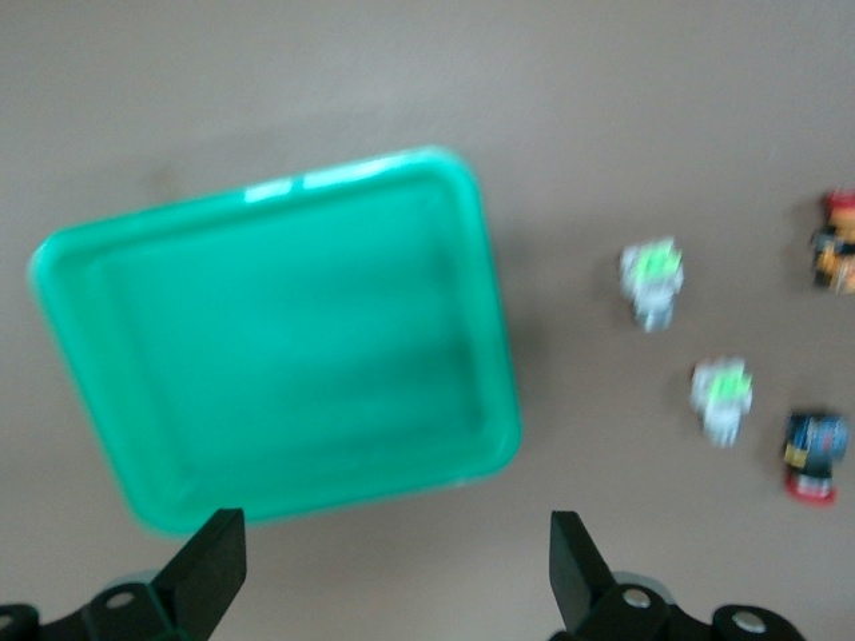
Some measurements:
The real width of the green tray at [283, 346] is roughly 33.0 centimetres.
